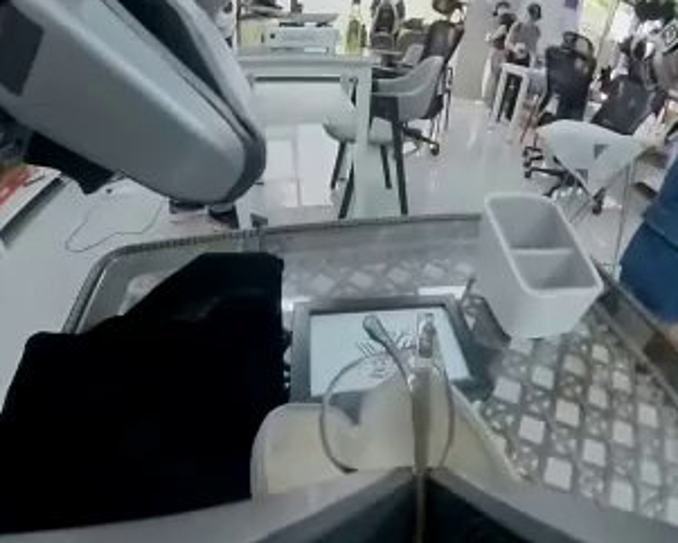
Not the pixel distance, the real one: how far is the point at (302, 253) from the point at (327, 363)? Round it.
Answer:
Straight line: 17 centimetres.
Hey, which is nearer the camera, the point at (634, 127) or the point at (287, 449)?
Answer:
The point at (287, 449), it seems.
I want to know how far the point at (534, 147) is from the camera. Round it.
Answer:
Around 277 centimetres.
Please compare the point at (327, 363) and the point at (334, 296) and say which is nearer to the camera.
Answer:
The point at (327, 363) is nearer.
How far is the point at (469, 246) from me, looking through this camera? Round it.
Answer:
Close to 41 centimetres.
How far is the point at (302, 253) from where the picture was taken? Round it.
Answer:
40 centimetres from the camera.
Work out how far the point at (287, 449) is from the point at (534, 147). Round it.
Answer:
It's about 344 centimetres.
